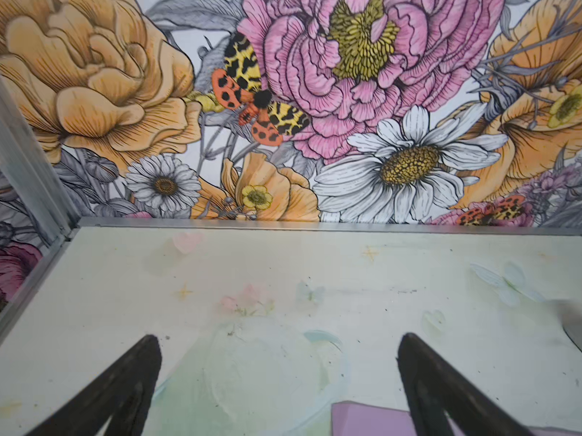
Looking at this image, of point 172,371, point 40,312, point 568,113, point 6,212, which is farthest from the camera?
point 568,113

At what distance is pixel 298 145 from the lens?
1.353ft

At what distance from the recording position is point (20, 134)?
33.9 cm

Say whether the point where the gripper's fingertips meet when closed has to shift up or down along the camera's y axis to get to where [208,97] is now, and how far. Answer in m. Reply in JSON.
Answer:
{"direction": "up", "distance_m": 0.213}

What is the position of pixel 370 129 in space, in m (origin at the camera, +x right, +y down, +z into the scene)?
(0.130, -0.137, 0.407)

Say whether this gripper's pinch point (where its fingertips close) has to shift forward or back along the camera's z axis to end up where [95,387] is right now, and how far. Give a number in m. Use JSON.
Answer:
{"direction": "back", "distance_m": 0.028}

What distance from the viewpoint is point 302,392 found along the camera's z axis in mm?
303

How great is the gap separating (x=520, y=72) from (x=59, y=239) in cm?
79.8

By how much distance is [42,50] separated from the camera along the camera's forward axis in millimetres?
290

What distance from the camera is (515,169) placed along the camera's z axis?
0.50 metres

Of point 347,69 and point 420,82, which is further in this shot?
point 420,82

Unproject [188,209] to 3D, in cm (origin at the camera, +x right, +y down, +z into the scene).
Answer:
(-20.6, -1.7, 48.1)

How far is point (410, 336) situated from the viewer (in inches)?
3.68

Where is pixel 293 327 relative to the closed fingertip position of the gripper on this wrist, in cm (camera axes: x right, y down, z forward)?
(0.6, 9.7, 25.9)

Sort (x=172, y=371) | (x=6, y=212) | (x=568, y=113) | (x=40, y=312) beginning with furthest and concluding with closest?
(x=568, y=113), (x=6, y=212), (x=40, y=312), (x=172, y=371)

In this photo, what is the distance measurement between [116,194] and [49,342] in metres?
0.24

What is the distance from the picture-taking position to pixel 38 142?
36.1 centimetres

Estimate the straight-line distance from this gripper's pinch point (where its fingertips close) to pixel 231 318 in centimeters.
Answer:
28.0

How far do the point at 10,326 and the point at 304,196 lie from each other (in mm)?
460

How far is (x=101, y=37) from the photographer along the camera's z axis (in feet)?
0.95

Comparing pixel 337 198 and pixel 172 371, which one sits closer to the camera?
pixel 172 371

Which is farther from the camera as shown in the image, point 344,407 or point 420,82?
point 420,82

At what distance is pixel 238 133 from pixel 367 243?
30.7 cm

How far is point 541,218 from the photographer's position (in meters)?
0.61

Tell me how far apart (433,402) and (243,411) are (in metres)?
0.27

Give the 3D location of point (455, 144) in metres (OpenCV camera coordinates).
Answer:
(0.291, -0.123, 0.444)

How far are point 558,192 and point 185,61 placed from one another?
2.539 feet
